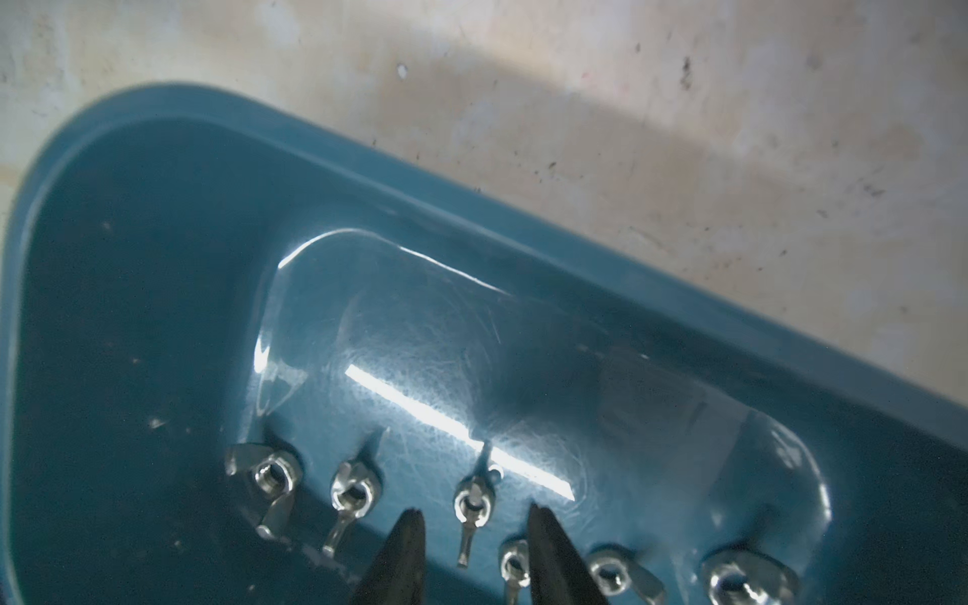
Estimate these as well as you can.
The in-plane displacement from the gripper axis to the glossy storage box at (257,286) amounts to 0.086m to the left and 0.041m up.
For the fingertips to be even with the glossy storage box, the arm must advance 0.052m.
